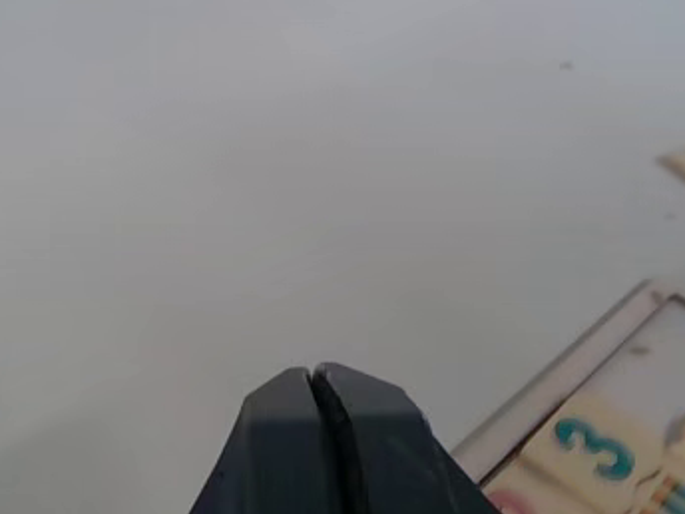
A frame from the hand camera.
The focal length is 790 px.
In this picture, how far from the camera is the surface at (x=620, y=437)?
about 21.9 centimeters
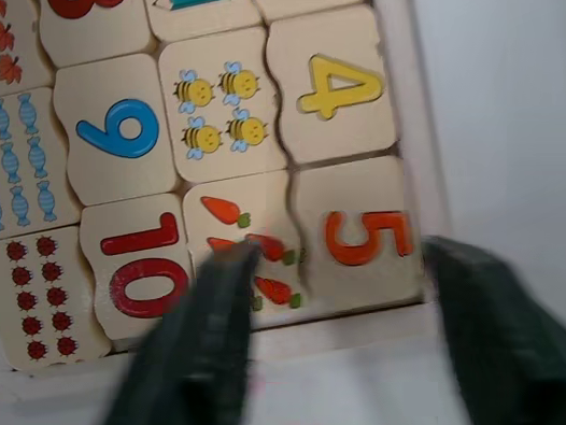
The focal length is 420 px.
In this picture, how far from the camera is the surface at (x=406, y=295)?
about 10.8 centimeters
